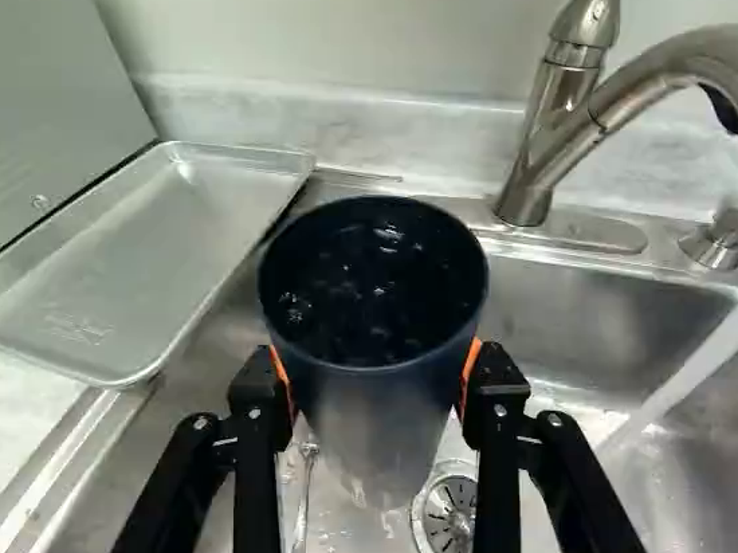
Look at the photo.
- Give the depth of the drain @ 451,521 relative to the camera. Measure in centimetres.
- The estimated depth of the drain @ 451,521 from the camera is 35.2 centimetres.
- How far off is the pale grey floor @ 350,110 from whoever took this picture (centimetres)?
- The camera can't see the pale grey floor from here.
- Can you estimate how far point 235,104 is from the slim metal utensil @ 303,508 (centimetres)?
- Measured point to point, the slim metal utensil @ 303,508 and point 235,104 are 49.4 centimetres apart.
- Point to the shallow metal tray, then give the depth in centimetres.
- 120,274, 29.2 centimetres
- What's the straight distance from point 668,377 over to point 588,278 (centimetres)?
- From point 668,377 to point 588,278 it is 15.4 centimetres.
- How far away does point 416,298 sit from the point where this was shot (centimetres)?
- From the viewpoint of this photo, point 416,298 is 14.2 centimetres away.
